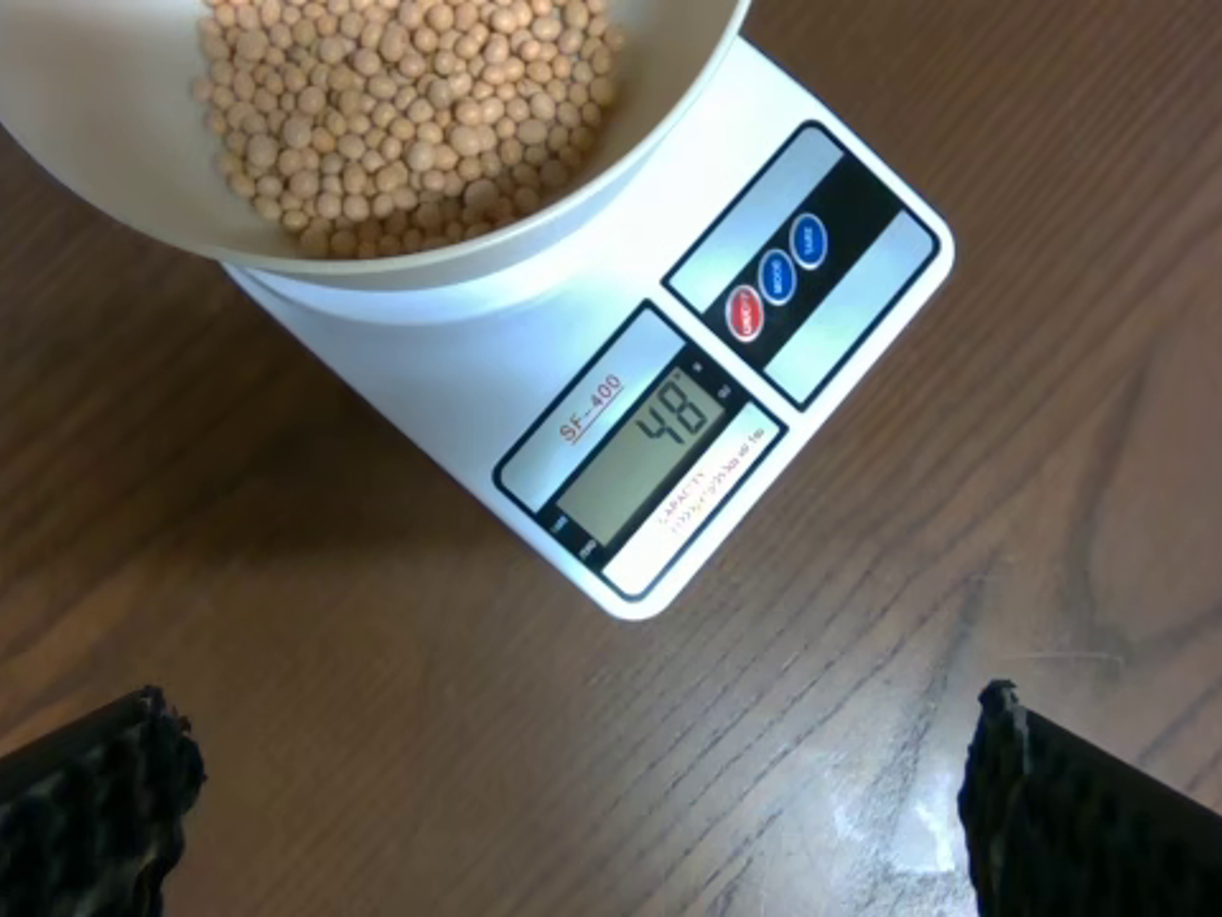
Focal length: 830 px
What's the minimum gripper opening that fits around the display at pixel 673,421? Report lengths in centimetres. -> 2.0 centimetres.
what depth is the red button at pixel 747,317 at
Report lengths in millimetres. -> 241 millimetres.
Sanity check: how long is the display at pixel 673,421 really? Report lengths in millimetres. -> 52 millimetres.
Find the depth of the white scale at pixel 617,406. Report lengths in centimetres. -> 23.7 centimetres.
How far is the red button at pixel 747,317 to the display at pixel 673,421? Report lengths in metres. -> 0.038 metres.
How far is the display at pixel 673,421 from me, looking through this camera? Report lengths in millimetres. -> 238 millimetres.
